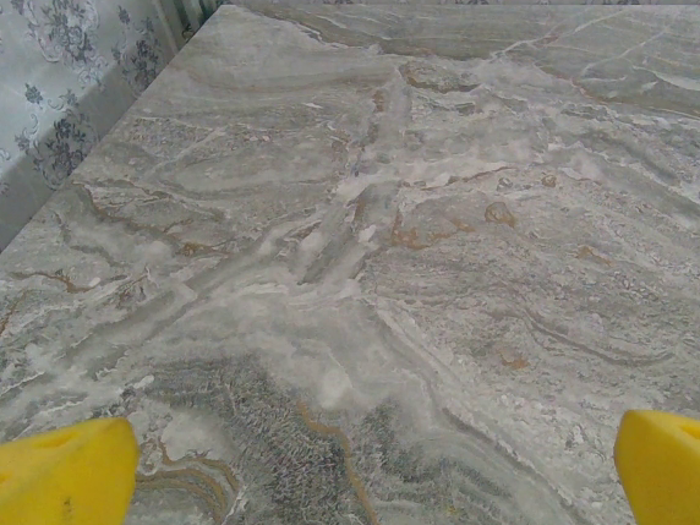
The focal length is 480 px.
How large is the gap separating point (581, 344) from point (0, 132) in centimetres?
34.7

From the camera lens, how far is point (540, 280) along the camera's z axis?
0.193 metres

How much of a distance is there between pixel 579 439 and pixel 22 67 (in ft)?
1.227

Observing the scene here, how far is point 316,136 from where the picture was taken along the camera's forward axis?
0.274m

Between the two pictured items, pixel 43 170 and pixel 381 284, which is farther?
pixel 43 170

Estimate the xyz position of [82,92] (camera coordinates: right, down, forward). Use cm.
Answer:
(-19.8, -12.6, 35.9)

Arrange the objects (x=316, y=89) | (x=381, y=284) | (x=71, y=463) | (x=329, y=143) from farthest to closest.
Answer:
(x=316, y=89)
(x=329, y=143)
(x=381, y=284)
(x=71, y=463)

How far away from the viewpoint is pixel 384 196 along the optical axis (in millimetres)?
236

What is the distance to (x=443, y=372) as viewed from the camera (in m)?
0.173

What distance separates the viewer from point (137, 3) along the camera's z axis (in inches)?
15.91

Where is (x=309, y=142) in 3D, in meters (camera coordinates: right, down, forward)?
(-0.023, -0.067, 0.271)

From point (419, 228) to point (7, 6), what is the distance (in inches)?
11.45

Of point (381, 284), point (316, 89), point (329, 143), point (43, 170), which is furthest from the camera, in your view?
point (43, 170)

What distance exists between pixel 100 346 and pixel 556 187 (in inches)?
8.43

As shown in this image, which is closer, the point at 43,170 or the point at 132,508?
the point at 132,508

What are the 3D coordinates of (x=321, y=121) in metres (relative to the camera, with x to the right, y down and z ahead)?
(-0.017, -0.083, 0.283)

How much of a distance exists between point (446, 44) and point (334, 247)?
7.56 inches

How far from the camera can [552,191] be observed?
22.4 centimetres

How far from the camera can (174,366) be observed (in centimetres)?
18.9

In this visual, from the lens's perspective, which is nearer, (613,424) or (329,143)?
(613,424)

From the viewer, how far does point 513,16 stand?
341mm

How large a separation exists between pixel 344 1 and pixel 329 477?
1.294 feet

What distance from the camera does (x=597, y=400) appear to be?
0.160 m
